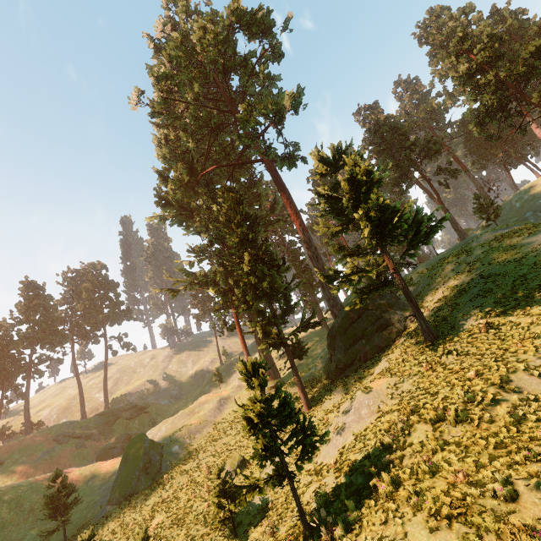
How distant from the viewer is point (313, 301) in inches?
2092

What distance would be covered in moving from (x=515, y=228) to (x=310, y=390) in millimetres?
25929

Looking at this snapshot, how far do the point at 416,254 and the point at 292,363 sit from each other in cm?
1440

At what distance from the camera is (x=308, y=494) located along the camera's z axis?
12898mm

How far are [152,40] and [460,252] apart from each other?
156 feet

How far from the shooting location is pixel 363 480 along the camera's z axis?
10.1 meters

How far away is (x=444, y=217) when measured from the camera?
1931cm

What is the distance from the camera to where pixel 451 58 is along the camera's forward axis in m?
31.5

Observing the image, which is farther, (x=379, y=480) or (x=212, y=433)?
(x=212, y=433)

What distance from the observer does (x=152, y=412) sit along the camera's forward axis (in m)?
55.1

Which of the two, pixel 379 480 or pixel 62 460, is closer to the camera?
pixel 379 480

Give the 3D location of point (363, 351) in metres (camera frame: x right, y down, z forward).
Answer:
(8.53, 7.44, 24.92)

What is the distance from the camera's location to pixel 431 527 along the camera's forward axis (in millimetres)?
6133

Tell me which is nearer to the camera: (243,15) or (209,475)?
(209,475)

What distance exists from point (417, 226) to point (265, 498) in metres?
20.2

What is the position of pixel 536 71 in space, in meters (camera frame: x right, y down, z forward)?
(25.80, -19.32, 26.25)

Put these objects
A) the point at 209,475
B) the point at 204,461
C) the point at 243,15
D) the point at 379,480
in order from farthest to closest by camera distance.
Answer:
the point at 243,15 > the point at 204,461 > the point at 209,475 > the point at 379,480

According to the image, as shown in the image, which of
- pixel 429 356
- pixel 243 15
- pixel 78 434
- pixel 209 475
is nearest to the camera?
pixel 429 356

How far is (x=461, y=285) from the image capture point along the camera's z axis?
893 inches

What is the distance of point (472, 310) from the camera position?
17.3m

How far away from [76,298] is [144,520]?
57.5 metres

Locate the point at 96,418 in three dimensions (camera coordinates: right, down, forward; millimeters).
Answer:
(-32631, 27867, 50812)

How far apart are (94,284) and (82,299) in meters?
5.26
